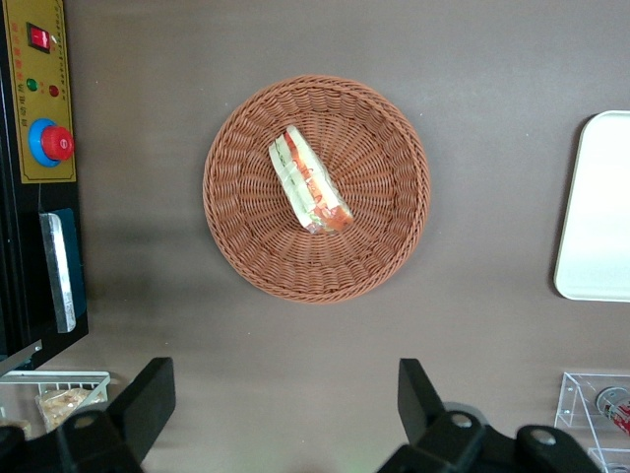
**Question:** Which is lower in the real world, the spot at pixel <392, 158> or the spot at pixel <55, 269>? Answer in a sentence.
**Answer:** The one that's lower is the spot at pixel <392, 158>.

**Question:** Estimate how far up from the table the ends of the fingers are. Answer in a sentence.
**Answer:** To bring its tips level with the table, the hand must descend 39.7cm.

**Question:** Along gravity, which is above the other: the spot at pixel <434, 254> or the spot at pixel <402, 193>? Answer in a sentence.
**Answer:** Of the spot at pixel <434, 254> and the spot at pixel <402, 193>, the spot at pixel <402, 193> is higher.

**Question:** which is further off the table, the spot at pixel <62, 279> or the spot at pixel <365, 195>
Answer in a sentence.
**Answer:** Of the spot at pixel <62, 279> and the spot at pixel <365, 195>, the spot at pixel <62, 279> is higher.

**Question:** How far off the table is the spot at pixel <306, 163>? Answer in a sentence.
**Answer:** Measured up from the table, the spot at pixel <306, 163> is at 8.5cm.

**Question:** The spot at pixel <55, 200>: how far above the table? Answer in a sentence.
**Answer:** The spot at pixel <55, 200> is 6.4cm above the table.

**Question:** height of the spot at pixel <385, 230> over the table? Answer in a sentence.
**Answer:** The spot at pixel <385, 230> is 1.5cm above the table.

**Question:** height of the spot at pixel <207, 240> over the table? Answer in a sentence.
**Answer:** The spot at pixel <207, 240> is 0.0cm above the table.

